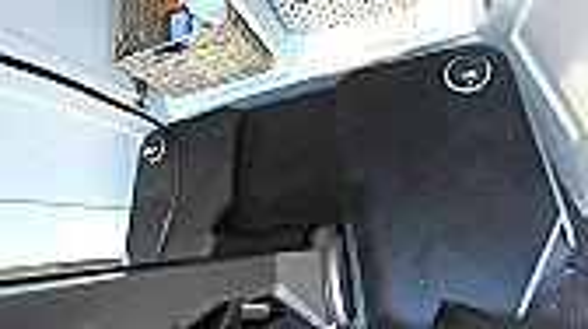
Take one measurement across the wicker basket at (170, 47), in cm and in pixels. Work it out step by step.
Physical size ≈ 34.7 cm
Endpoints: (117, 47), (264, 47)
Size in the image = 264 - 117 = 147 px
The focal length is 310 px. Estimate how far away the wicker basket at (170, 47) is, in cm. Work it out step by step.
Distance from the camera = focal length · physical size / size in the image = 310 · 34.7 / 147 = 73.2 cm
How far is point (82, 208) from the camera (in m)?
0.61
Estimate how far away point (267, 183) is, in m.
0.52
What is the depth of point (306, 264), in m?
0.29
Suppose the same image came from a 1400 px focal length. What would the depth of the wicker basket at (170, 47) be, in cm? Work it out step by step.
Distance from the camera = focal length · physical size / size in the image = 1400 · 34.7 / 147 = 330.5 cm
